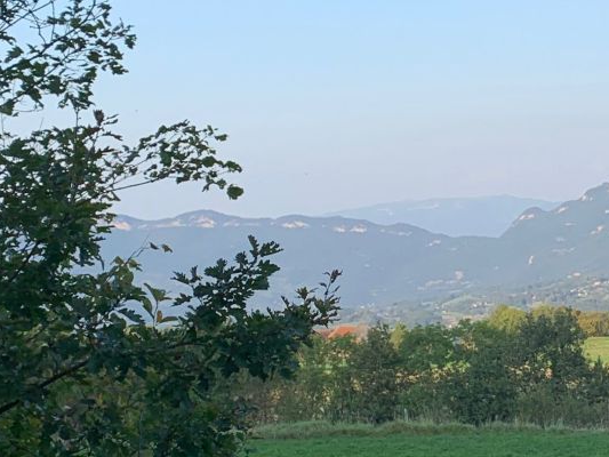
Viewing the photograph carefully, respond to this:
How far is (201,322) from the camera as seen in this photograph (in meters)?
5.01

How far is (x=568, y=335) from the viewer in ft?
206

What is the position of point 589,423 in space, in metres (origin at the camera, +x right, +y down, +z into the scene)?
(10.15, 6.98, 48.27)

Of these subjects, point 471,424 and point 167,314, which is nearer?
point 167,314

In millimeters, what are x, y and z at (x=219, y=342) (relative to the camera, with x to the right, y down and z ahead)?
(-296, 411, 5079)

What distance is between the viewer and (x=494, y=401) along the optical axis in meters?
54.8

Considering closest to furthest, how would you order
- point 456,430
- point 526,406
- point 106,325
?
point 106,325, point 456,430, point 526,406

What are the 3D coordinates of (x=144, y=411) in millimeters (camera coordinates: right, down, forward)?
(-584, 685, 5285)

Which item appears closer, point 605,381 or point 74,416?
point 74,416

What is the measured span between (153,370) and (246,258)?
24.1 inches

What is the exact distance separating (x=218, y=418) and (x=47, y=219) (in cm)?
95

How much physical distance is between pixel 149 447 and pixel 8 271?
81 cm

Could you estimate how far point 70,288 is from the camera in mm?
5189

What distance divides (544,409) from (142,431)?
47.3 m

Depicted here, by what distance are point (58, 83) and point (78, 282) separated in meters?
1.10

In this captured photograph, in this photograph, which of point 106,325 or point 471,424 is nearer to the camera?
point 106,325

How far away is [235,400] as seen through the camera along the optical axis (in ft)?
18.0

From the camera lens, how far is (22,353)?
504 centimetres

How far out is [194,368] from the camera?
516 cm

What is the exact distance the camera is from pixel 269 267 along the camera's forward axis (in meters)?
4.89

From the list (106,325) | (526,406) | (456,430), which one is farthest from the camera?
(526,406)

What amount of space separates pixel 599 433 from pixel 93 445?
36.4 metres

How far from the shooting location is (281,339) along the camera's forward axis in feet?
16.5
